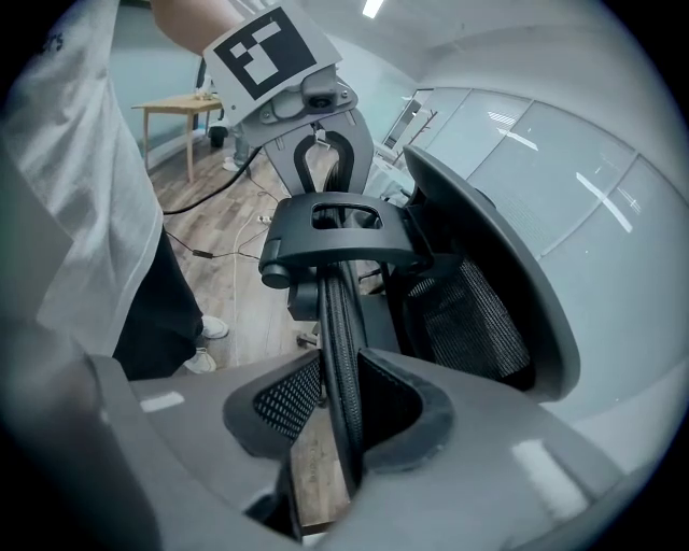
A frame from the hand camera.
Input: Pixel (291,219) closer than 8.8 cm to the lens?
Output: Nope
